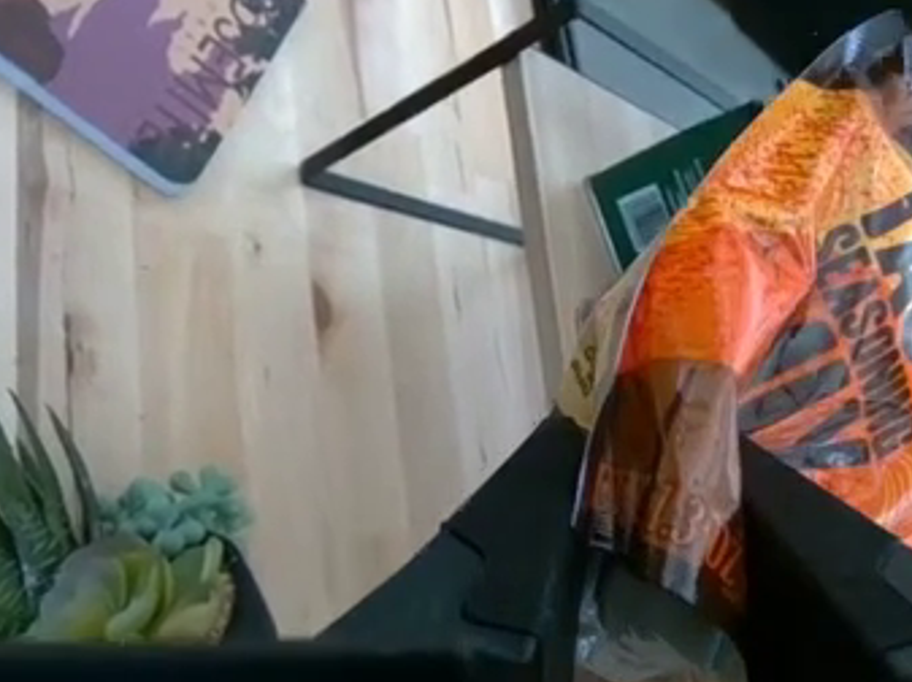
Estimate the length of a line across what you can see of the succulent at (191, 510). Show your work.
Actual size ≈ 4.7 cm
Edges: (104, 528), (242, 501)
Size in pixels = √((242 - 104)² + (528 - 501)²) = 141 px
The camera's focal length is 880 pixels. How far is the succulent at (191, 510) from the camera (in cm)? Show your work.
Depth = focal length × actual size / size in pixels = 880 × 4.7 / 141 = 29.3 cm
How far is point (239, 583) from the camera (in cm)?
27.0
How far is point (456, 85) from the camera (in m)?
0.379
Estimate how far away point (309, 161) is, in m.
0.439
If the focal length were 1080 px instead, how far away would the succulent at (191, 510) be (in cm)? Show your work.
Depth = focal length × actual size / size in pixels = 1080 × 4.7 / 141 = 36.0 cm
